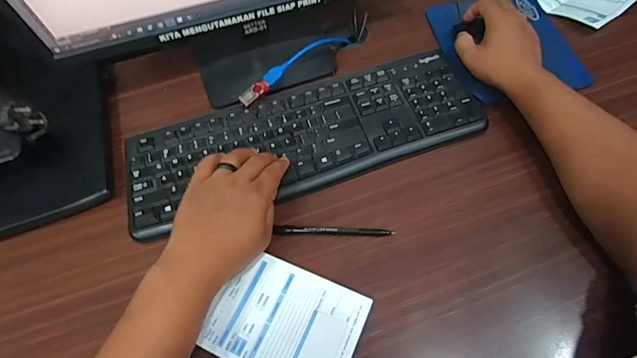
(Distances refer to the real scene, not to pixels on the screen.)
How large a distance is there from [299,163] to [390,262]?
156mm

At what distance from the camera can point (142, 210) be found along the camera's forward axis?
42.8 centimetres

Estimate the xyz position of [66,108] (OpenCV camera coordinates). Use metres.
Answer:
(-0.340, -0.096, 0.521)

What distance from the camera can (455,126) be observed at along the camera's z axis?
44.3cm

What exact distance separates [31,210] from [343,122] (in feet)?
1.412

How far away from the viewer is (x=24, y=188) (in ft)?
1.657

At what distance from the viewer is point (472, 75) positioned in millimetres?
477

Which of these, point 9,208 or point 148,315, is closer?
point 148,315

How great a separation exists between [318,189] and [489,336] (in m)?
0.235

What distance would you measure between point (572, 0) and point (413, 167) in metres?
0.412

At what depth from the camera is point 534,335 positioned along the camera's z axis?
1.108 ft

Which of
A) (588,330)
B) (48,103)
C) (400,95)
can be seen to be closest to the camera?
(588,330)

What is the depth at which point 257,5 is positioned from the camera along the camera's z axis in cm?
48.2

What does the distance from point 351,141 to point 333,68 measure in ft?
0.460

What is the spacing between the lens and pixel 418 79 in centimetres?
48.3

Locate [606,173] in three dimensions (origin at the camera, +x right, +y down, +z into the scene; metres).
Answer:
(0.283, -0.005, 0.340)

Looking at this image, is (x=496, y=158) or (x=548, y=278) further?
(x=496, y=158)

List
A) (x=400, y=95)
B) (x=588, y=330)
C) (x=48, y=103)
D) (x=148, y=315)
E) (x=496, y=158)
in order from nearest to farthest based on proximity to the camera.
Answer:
(x=148, y=315) → (x=588, y=330) → (x=496, y=158) → (x=400, y=95) → (x=48, y=103)

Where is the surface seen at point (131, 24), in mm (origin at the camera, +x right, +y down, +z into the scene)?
(-226, -188, 461)

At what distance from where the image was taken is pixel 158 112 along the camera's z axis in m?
0.530

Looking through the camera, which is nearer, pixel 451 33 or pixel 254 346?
pixel 254 346

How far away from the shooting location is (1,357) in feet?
1.270

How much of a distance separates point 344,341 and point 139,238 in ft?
0.828
